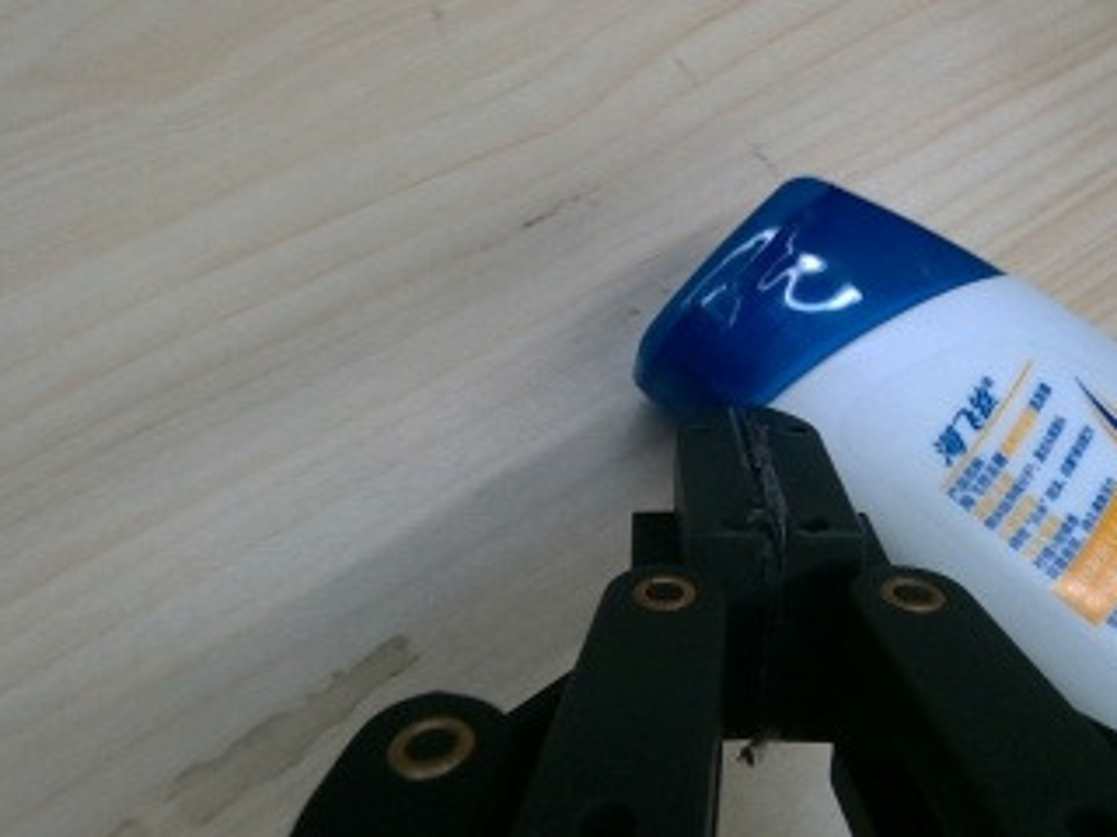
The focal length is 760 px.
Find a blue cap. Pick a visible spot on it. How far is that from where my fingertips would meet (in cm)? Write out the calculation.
Where the fingertips would meet: pixel (738, 469), depth ≈ 11.4 cm
Blue cap: pixel (825, 266), depth ≈ 11.8 cm
Forward = object depth - fingertip depth = 11.8 - 11.4 = 0.4 cm
Right of the fingertips ≈ 1.4 cm
Down from the fingertips ≈ -3.1 cm
Total distance = √(forward² + right² + down²) = √(0.4² + 1.4² + (-3.1)²) = 3.4 cm
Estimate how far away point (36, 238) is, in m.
0.134
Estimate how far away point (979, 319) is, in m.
0.116
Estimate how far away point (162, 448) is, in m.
0.126
